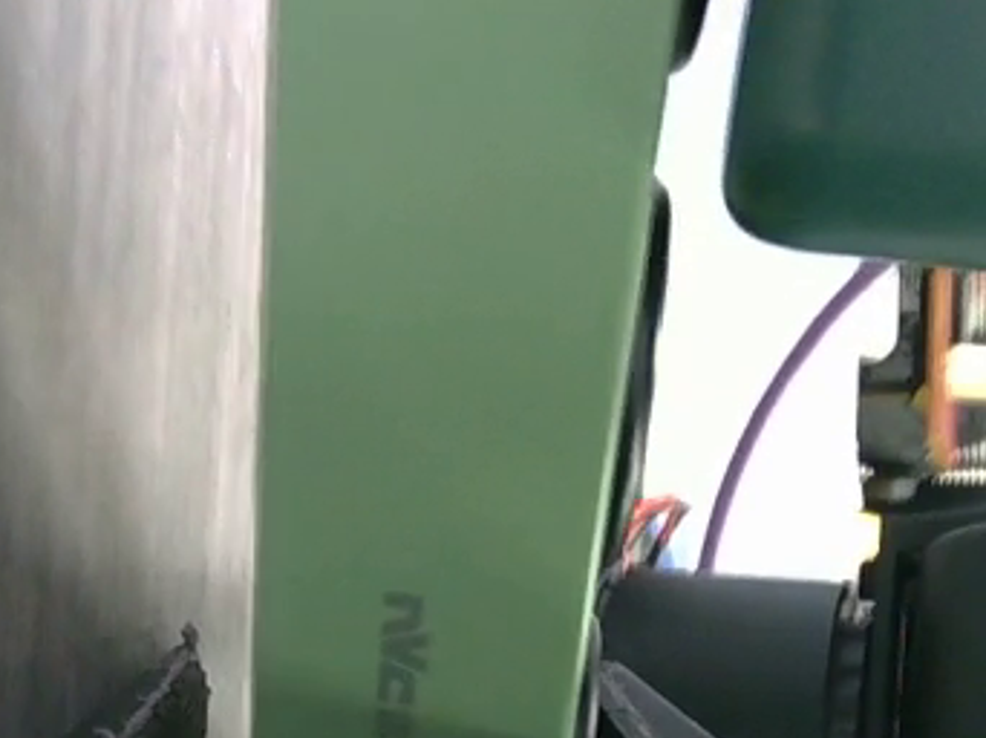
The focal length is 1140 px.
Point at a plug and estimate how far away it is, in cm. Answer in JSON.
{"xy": [984, 373], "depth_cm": 200.7}
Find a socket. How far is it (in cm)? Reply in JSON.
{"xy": [445, 407], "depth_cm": 8.6}
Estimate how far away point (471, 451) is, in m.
0.09
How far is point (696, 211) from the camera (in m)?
0.37
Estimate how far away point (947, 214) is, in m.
0.07
